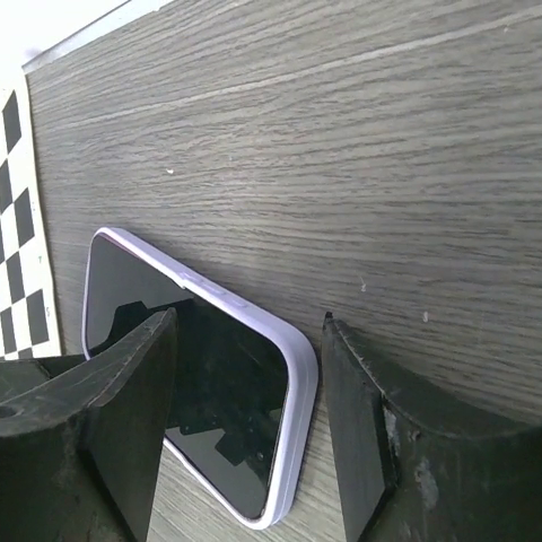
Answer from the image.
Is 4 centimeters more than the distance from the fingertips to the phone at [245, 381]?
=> Yes
